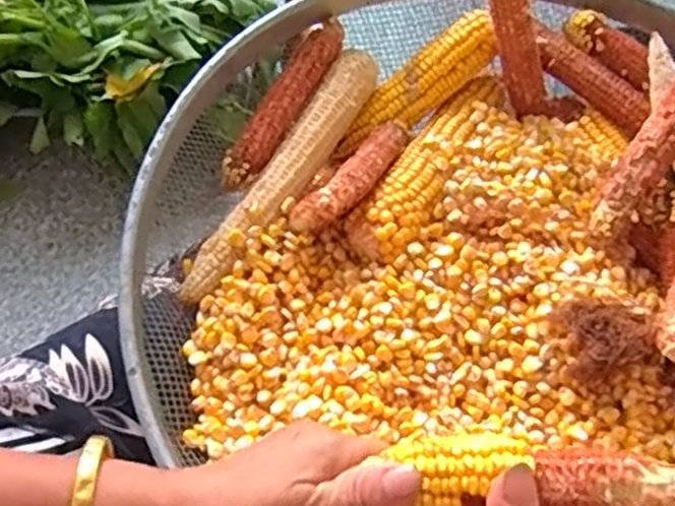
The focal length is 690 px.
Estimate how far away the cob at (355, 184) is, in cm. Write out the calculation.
Edge pixels: (297, 232), (406, 128)
Actual span ≈ 10.9 cm
Span in pixels = √((406 - 297)² + (232 - 128)²) = 151 px
Distance = focal length · actual span / span in pixels = 690 · 10.9 / 151 = 49.8 cm
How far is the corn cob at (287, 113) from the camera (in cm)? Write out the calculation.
Edge pixels: (337, 20), (228, 188)
Actual span ≈ 14.9 cm
Span in pixels = √((337 - 228)² + (188 - 20)²) = 200 px
Distance = focal length · actual span / span in pixels = 690 · 14.9 / 200 = 51.4 cm
